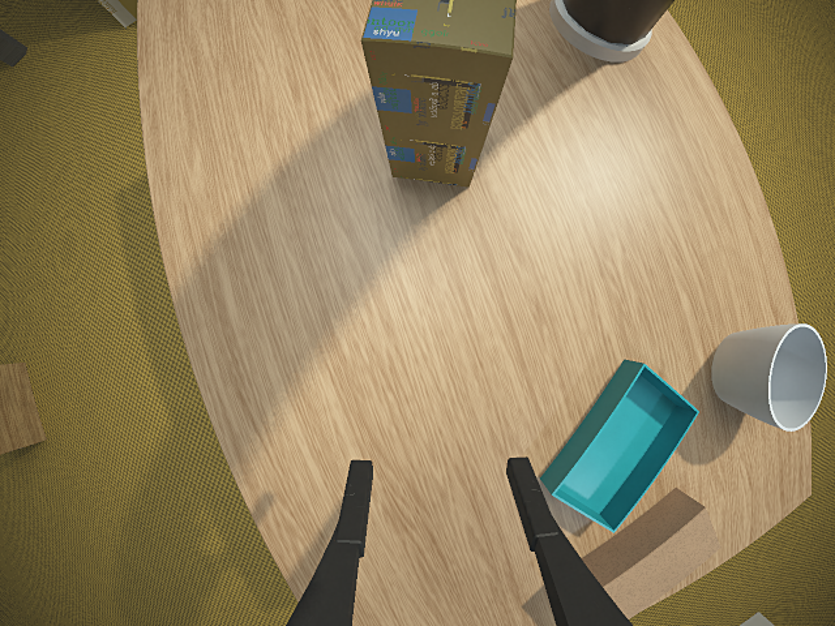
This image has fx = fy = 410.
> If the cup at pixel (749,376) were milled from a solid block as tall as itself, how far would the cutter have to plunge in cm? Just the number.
7.1
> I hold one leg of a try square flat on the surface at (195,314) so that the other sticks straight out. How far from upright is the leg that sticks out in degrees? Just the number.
0
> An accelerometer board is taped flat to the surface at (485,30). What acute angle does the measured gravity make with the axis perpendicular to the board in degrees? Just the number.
0
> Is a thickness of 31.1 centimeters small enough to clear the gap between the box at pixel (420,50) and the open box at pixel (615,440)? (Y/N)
N.
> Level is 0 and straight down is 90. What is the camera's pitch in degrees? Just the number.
89
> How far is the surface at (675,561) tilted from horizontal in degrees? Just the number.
0
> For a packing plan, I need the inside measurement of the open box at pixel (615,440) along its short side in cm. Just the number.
6.0
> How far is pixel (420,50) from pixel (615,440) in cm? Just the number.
27.2
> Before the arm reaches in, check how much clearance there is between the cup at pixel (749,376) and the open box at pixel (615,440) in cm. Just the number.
3.4
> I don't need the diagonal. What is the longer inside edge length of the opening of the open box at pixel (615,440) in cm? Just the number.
10.1
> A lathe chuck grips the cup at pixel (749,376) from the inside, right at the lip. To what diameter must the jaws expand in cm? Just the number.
7.0
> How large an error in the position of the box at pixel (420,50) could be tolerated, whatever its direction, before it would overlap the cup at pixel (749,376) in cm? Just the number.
22.5
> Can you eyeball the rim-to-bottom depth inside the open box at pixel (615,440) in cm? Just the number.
2.8
